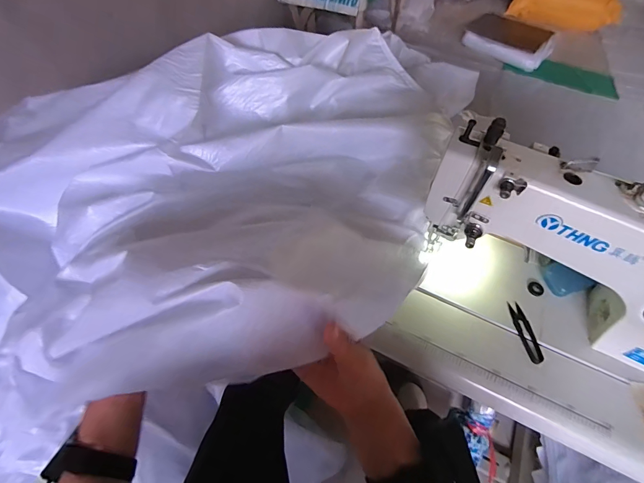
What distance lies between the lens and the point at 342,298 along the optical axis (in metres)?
0.357

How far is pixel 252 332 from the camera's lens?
0.348 m

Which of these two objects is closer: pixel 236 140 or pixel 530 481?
pixel 236 140

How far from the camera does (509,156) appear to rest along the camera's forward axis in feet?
1.516

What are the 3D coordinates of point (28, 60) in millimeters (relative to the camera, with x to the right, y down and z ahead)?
(-895, -550, 1109)

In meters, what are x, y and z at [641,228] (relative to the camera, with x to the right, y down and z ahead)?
(0.361, -0.015, 0.416)

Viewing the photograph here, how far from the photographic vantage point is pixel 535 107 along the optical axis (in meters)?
2.365

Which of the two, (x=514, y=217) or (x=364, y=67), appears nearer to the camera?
(x=514, y=217)

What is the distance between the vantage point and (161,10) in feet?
5.014

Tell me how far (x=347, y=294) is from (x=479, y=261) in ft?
1.243

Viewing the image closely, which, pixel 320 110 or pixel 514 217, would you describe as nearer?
pixel 514 217

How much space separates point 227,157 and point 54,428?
17.82 inches

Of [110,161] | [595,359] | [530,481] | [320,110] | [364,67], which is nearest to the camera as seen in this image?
[595,359]

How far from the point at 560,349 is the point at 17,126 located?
1.159 metres

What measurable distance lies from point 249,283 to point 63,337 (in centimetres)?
23.9

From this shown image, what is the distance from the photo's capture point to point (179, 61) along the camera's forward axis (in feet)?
2.272

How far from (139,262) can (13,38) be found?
110.7 cm

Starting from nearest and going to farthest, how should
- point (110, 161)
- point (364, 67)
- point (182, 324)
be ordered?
point (182, 324), point (110, 161), point (364, 67)

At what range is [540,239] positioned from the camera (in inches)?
18.87

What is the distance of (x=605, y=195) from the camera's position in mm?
432

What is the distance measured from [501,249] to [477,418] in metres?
0.319

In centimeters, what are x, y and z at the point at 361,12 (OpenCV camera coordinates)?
(21.3, -123.0, 195.3)

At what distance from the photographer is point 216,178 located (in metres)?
0.636
